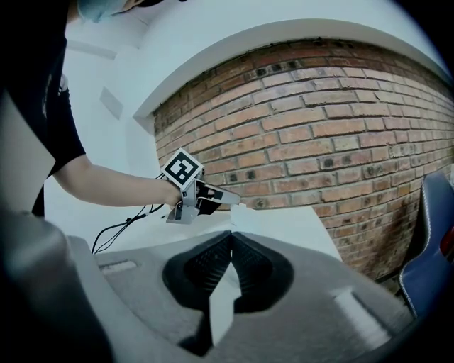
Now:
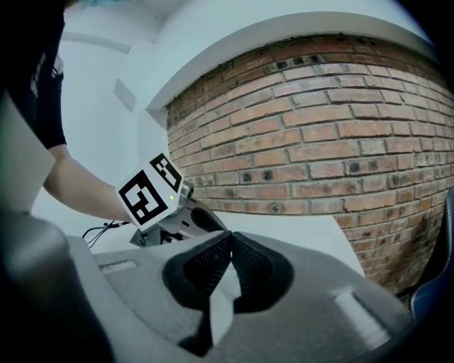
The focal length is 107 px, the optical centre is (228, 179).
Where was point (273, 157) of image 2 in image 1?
[255, 158]
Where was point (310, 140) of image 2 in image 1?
[286, 141]
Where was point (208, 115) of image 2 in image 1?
[194, 121]
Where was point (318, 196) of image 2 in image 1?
[296, 190]
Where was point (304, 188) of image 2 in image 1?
[284, 184]
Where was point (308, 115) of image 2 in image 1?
[285, 119]
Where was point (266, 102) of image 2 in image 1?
[247, 108]
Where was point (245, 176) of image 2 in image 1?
[231, 176]
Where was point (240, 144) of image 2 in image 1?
[225, 148]
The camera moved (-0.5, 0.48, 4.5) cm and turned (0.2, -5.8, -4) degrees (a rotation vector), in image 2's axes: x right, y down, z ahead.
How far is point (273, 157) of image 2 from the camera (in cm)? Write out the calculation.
Same point in image 1: (255, 158)
Lens distortion: small
With the camera's turn undone = (255, 158) rotated by (-0.2, 5.8, 4) degrees = (268, 160)
Disparity in x = 268 - 273 = -5 px, too small to triangulate
Estimated depth ≈ 35.0 cm
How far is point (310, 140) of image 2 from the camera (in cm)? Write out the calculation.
Same point in image 1: (286, 141)
Lens distortion: too large to triangulate
Estimated depth ≈ 28.1 cm
